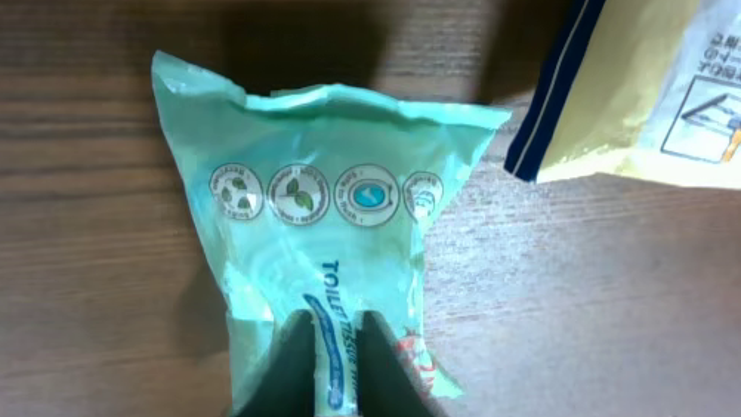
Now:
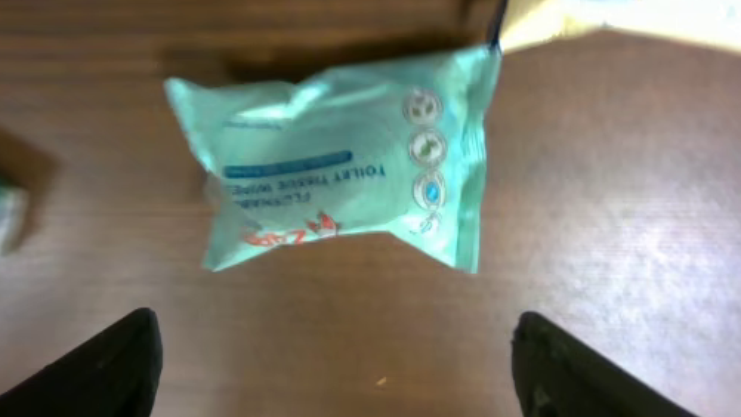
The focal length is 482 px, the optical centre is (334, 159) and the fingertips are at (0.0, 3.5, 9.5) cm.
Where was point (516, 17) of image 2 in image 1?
[568, 153]
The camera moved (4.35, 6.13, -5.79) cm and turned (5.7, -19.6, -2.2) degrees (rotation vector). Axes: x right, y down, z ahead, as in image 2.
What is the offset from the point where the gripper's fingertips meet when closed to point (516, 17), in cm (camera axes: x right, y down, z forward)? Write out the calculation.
Same point in image 1: (568, 153)
Lens distortion: small
With the camera's turn undone = (568, 153) rotated by (-5.7, 19.6, 2.2) degrees = (826, 222)
Parallax in x = 826 - 516 = 310 px
Pixels from centre = 826 - 334 = 492 px
Depth = (focal length * move right - pixels from centre * move ahead) / parallax = (482 * 4.35 - 492 * (-5.79)) / 310 = (2096.7 - (-2848.68)) / 310 = 4945.38 / 310 = 16.0 cm
Right of the camera = (x - centre x) * depth / focal length = (516 - 334) * 16.0 / 482 = 6.0 cm
Down from the camera = (y - centre y) * depth / focal length = (17 - 159) * 16.0 / 482 = -4.7 cm
From the fingertips = (right, down, depth) - fingertips = (6.0, -4.7, 16.0) - (0.0, 3.5, 9.5) = (6.0, -8.2, 6.5) cm
Would the fingertips close on that exact spot? no
